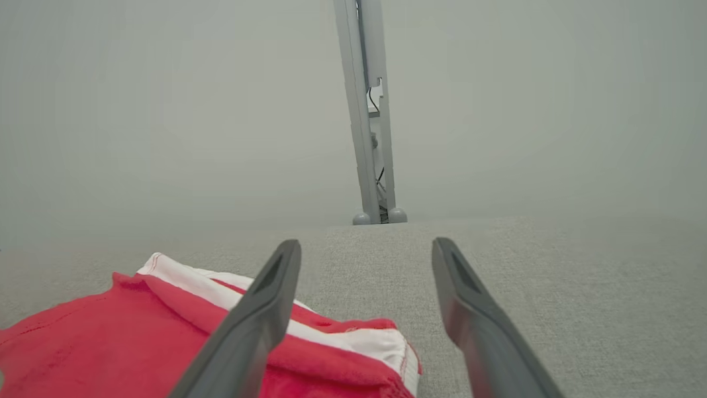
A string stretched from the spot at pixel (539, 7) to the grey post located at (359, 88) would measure 31.5 centimetres.
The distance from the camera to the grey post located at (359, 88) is 60.6 centimetres.
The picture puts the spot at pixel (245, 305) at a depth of 7.8 centimetres.
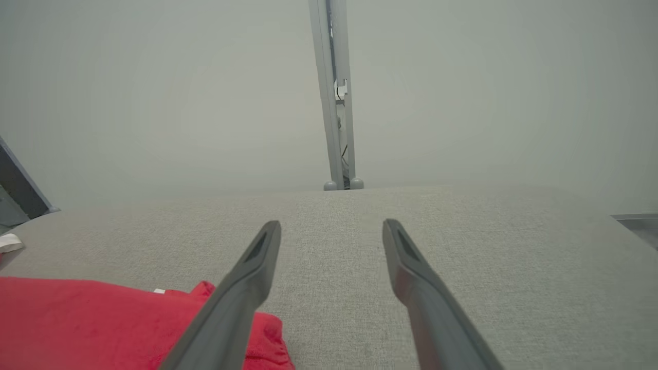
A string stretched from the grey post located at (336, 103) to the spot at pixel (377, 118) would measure 10.9 centimetres.
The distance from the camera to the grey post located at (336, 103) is 63.4 centimetres.
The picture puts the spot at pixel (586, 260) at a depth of 24.9 centimetres.
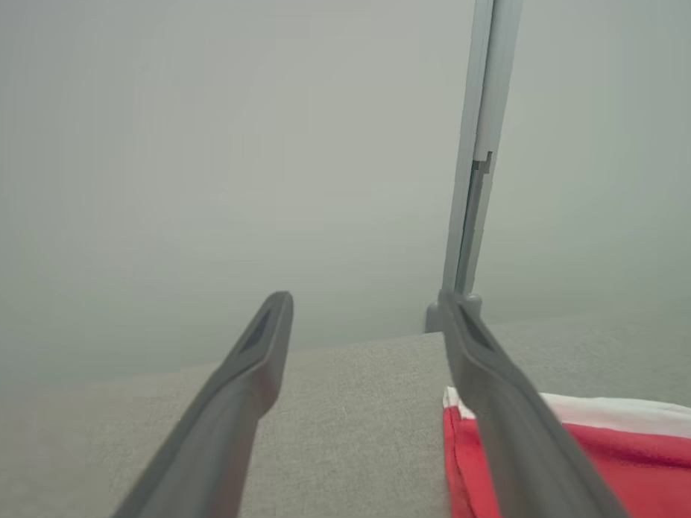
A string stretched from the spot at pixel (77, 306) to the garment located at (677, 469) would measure 66.1 centimetres.
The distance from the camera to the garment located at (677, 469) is 18.0 centimetres.
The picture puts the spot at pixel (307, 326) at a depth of 62.2 centimetres.
